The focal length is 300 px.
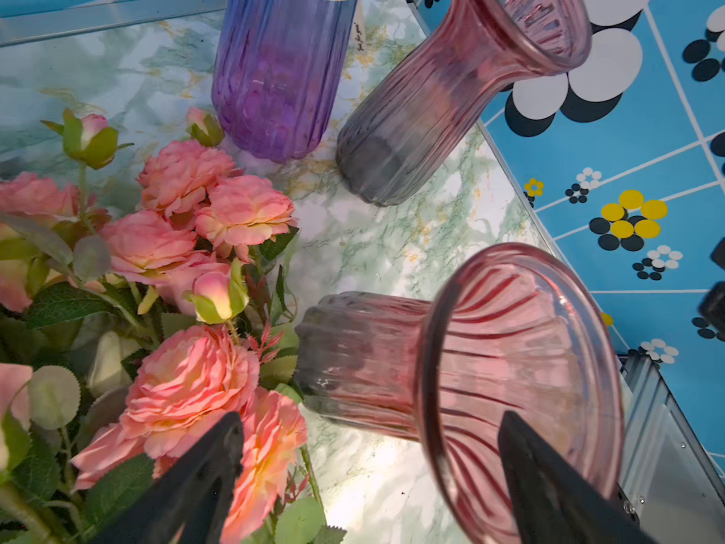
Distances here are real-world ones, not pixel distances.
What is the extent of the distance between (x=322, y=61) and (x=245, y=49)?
54 mm

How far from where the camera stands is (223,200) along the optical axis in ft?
0.720

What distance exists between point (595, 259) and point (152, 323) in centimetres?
61.9

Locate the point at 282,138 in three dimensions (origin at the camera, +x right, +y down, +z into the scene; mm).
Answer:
(-71, -113, 268)

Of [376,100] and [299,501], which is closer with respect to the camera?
[299,501]

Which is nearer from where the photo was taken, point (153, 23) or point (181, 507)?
point (181, 507)

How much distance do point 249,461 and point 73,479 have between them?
0.102 m

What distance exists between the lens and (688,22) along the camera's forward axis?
313mm

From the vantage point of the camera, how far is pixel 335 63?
223 millimetres

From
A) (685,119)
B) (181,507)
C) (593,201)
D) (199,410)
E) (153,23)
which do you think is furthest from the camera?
(593,201)

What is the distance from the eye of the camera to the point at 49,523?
0.159 metres

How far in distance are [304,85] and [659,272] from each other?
56.3 centimetres

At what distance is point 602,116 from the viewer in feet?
1.341

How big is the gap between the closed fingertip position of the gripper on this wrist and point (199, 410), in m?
0.117

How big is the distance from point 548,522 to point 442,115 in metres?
0.236

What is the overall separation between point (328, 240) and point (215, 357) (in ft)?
0.552

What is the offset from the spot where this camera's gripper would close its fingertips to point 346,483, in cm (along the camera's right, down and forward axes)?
(-1.5, 13.4, 18.9)

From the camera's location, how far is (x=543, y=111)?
457mm

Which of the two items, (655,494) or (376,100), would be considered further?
(655,494)

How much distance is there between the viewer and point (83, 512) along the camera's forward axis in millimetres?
172

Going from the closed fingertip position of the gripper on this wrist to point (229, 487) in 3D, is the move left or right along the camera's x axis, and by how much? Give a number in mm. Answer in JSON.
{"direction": "left", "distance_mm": 40}

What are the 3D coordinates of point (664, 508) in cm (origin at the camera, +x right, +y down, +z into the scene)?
(45.4, 33.3, 47.1)

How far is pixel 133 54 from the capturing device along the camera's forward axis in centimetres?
27.0

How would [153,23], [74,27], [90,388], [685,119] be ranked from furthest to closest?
[685,119] > [153,23] > [74,27] > [90,388]

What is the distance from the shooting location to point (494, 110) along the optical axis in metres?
0.508

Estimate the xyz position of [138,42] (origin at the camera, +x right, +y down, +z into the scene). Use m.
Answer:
(-0.208, -0.199, 0.273)

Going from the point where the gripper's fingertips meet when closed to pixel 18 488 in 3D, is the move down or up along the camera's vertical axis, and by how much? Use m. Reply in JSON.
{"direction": "down", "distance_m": 0.051}
